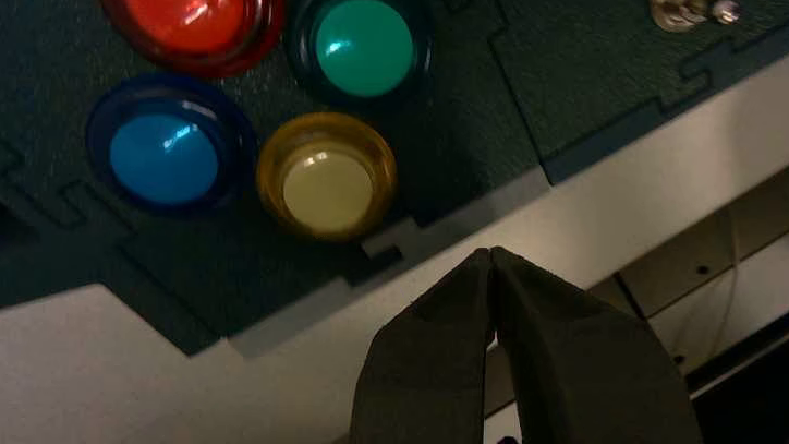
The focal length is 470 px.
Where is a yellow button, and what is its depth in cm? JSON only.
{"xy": [328, 190], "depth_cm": 11.0}
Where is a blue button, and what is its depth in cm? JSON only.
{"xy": [165, 159], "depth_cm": 9.9}
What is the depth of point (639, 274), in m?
0.425
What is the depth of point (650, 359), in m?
0.075
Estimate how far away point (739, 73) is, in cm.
13.4
